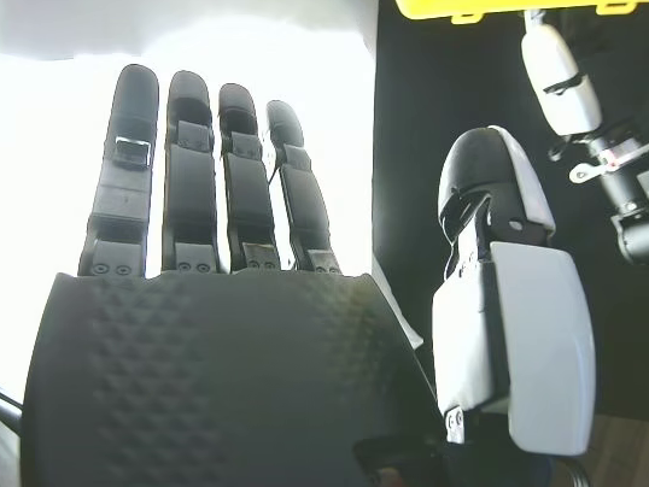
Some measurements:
depth of point x=93, y=138
[A] 9.2 inches
[B] 14.2 inches
[C] 6.0 inches
B
Depth to point x=15, y=409, please.
[A] 8.0 inches
[B] 15.3 inches
B
So how much further back is point x=17, y=369 than point x=57, y=28, then?
[A] 1.8 inches
[B] 2.8 inches
B
Find the distance between point x=6, y=461 and the camera.
[A] 37.1 inches
[B] 17.4 inches
B
